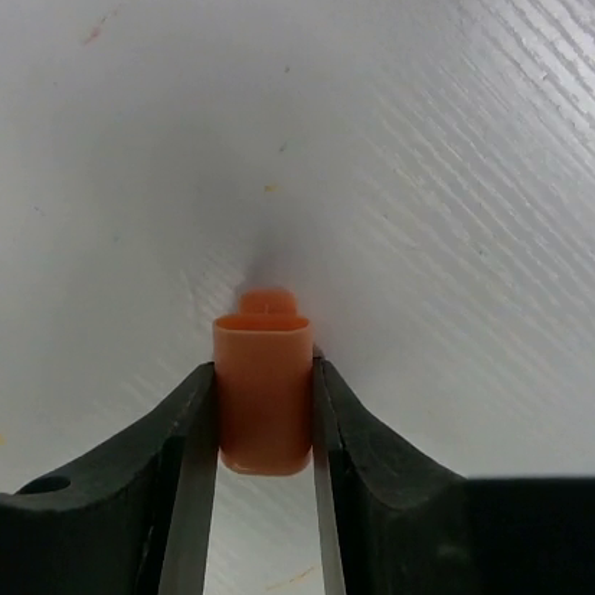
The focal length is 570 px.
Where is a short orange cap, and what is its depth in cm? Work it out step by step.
Position in the image: (262, 345)
Endpoints: (263, 290), (263, 474)
Size in the image = 474 − 290 = 184 px
True size ≈ 4.4 cm
Depth = focal length × true size / size in the image = 570 × 4.4 / 184 = 13.6 cm
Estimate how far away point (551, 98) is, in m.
0.119
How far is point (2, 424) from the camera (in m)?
0.171
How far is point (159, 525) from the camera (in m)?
0.076
